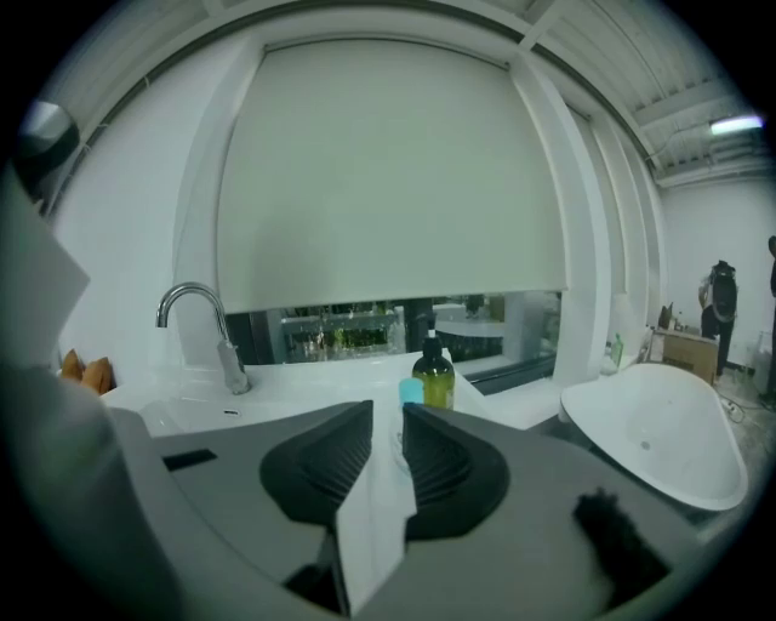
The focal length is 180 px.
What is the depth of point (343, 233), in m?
0.541
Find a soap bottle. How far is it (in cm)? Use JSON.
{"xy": [432, 369], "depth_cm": 22.8}
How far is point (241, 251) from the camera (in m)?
0.500
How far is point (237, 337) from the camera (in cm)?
60.5
